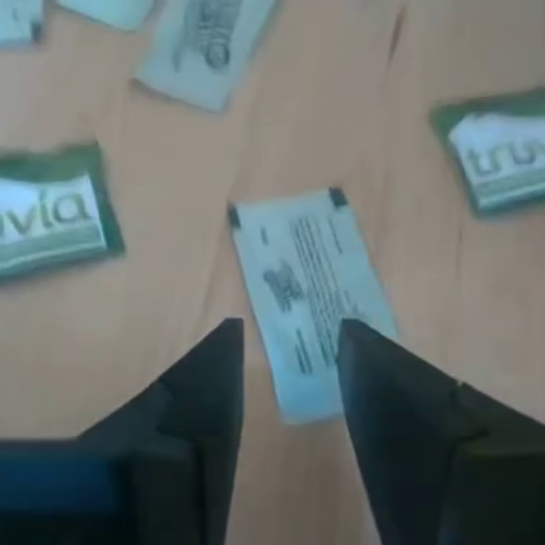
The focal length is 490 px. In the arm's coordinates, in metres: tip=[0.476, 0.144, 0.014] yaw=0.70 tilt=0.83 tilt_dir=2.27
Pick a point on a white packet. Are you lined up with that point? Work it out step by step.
White packet: pixel (303, 309)
Where the gripper would land, going straight down: (289, 372)
Error right in the image ~ 0.004 m
Error up in the image ~ 0.016 m
Image right, in the arm's axes = (cos(yaw), sin(yaw)) = (cos(0.70), sin(0.70)) = (0.765, 0.644)
Image up, in the arm's axes = (-sin(yaw), cos(yaw)) = (-0.644, 0.765)
Move = error right * image right + error up * image up = 0.004 * (0.765, 0.644) + 0.016 * (-0.644, 0.765) = (-0.007, 0.015) m
New position = tip + move = (0.476, 0.144) + (-0.007, 0.015) = (0.469, 0.159) m
Length of the move = sqrt((-0.007)**2 + 0.015**2) = 0.017 m
Lined up (within 0.02 m)? 0.017 < 0.02, so yes
